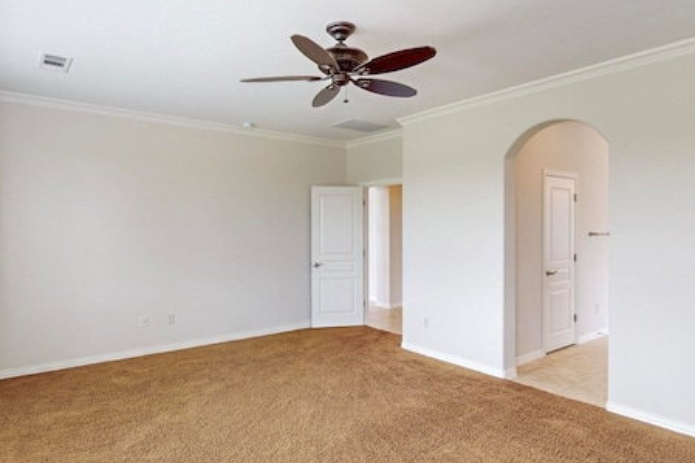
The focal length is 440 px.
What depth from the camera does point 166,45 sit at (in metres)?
2.89

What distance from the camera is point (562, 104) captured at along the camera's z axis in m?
3.95

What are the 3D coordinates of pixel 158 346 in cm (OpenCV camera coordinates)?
(-216, 130, 475)

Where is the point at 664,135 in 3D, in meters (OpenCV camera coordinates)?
(2.24, -0.69, 3.45)

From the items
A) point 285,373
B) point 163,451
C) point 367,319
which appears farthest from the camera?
point 367,319

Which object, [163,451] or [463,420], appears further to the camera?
[463,420]

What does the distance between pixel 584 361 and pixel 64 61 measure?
18.6 feet

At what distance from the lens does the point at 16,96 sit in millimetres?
3774

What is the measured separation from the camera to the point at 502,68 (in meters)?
3.66

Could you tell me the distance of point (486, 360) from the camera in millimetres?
4519

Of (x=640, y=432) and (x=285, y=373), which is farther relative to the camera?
(x=285, y=373)

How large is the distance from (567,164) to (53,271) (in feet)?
18.9

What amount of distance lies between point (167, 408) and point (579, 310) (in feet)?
15.9

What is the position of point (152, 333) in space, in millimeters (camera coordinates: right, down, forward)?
(-2215, 1155, 4710)

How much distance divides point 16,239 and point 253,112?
105 inches

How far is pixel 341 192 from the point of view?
20.6 feet

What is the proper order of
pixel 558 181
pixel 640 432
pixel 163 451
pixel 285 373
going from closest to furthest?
pixel 163 451, pixel 640 432, pixel 285 373, pixel 558 181

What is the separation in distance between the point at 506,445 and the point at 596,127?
8.34 feet

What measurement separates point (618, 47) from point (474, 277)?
228 cm

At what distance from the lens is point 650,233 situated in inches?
139

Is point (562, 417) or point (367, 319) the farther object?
point (367, 319)

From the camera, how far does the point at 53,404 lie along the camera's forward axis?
3.27 metres

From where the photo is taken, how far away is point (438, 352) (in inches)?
195
